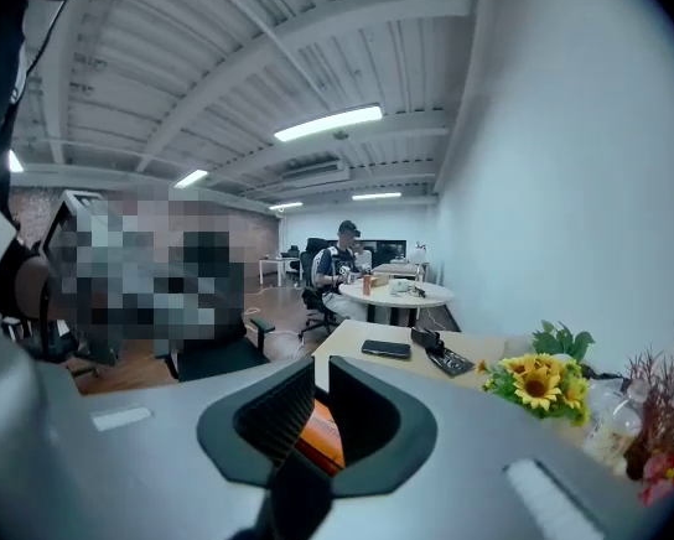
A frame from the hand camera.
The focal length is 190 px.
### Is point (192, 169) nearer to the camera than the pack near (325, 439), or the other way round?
The pack near (325, 439)

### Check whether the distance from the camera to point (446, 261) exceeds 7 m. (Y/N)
N

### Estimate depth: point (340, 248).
200.5 cm

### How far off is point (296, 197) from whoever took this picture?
545.6 cm

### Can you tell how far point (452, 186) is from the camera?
278.8 cm

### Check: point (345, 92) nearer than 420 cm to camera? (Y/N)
Y

